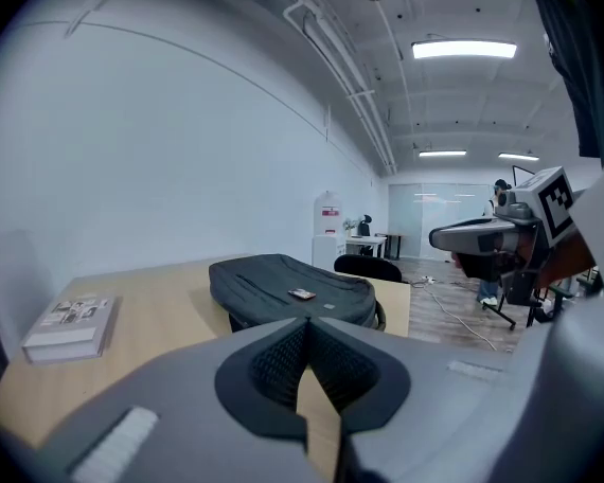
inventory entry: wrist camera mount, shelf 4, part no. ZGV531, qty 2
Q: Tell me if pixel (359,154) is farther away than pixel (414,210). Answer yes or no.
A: No.
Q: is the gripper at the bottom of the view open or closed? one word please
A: open
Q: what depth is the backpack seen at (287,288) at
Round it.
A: About 41 centimetres.
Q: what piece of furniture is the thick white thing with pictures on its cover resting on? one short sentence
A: it's resting on the light wooden table.
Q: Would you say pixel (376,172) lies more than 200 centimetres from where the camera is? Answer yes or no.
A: Yes.
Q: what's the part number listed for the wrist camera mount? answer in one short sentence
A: the part number is ZGV531.
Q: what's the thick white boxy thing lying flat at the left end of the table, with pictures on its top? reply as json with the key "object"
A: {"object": "book or box"}
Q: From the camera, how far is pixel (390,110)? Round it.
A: Approximately 247 centimetres.
